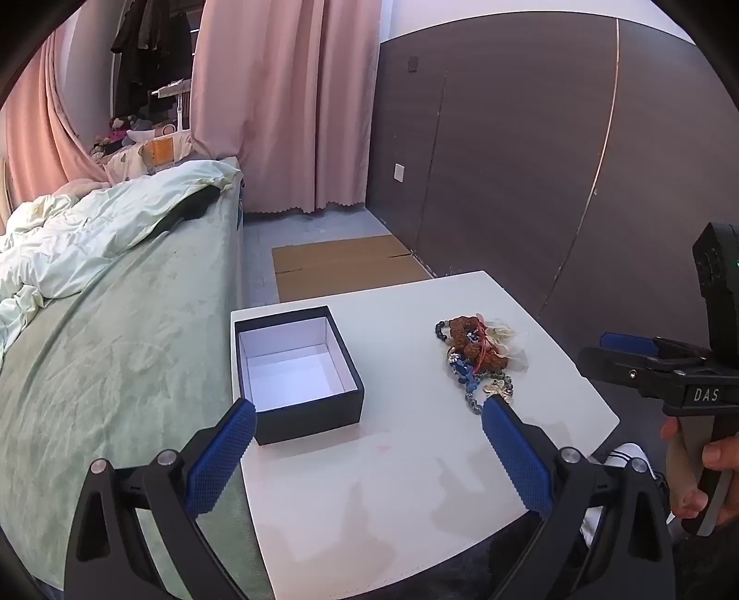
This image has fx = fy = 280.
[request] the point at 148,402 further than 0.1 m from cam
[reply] yep
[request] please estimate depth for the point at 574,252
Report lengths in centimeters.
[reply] 61.3 cm
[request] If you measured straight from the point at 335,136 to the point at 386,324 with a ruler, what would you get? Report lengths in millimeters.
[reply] 1503 mm
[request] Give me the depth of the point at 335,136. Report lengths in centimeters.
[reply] 142.2 cm
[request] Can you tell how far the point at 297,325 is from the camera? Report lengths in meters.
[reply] 0.313 m
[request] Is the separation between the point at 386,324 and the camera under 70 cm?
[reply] yep
